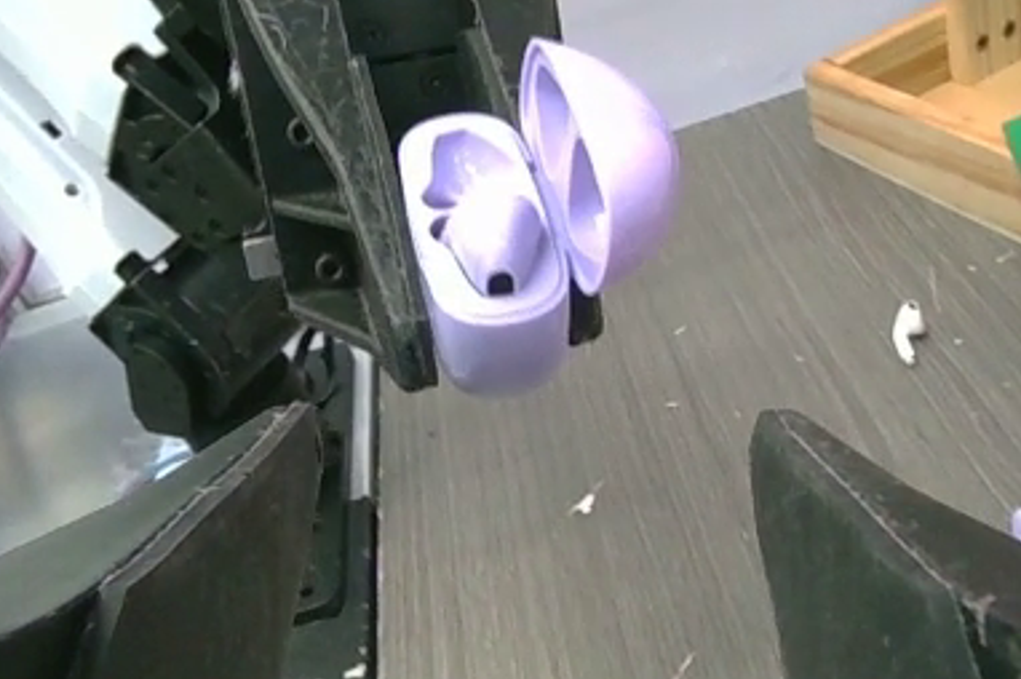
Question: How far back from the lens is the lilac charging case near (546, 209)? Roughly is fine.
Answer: approx. 16cm

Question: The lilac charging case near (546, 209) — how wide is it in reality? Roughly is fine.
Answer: approx. 4cm

